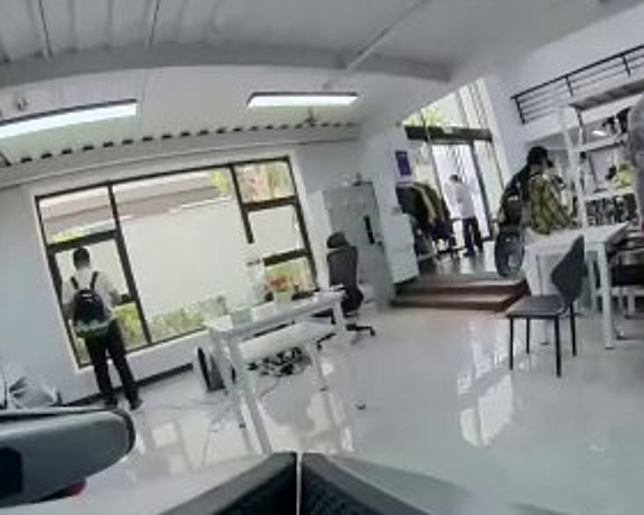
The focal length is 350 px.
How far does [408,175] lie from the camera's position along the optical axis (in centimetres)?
550.8

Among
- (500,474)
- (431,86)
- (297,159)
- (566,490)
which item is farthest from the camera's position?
(297,159)

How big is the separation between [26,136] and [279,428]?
368.4 centimetres

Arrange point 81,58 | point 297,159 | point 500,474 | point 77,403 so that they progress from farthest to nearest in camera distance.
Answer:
point 297,159, point 77,403, point 81,58, point 500,474

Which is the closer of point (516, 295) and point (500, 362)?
point (500, 362)

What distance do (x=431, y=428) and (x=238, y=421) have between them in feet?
4.588

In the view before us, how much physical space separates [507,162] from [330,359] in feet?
13.444

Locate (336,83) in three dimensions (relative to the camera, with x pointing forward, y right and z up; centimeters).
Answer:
(384.0, 18.4, 201.0)

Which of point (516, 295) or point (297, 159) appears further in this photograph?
point (297, 159)

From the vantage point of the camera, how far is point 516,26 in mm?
3112

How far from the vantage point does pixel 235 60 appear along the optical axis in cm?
262.3

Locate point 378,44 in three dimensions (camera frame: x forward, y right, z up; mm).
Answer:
(2924, 522, 1937)

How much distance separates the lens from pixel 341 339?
2.179 metres

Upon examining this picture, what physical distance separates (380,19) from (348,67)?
53.2 cm

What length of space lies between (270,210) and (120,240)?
215.2 centimetres

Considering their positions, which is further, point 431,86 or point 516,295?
point 431,86

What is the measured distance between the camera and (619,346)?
6.490ft

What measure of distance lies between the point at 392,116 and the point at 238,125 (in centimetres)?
220.5

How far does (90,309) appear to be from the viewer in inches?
118.46

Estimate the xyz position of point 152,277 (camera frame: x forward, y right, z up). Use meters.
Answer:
(4.215, -2.196, -0.231)

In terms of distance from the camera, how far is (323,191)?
4.780m

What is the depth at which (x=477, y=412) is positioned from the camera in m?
1.779

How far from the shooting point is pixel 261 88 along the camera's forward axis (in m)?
3.610
